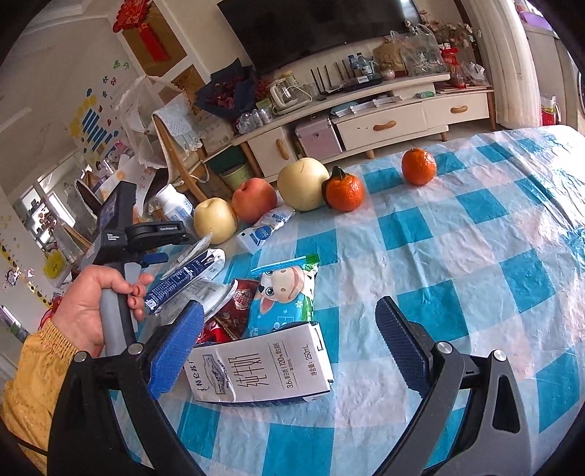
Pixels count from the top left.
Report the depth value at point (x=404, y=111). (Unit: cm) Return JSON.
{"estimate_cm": 101.1}
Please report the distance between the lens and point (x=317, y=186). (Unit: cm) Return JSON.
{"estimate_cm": 30.5}
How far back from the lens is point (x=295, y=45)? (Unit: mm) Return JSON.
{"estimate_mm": 1040}
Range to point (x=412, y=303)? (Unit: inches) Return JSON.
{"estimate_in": 6.7}
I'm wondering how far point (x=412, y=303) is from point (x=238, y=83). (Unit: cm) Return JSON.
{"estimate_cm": 140.7}
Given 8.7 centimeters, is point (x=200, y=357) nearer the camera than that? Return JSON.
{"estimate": false}
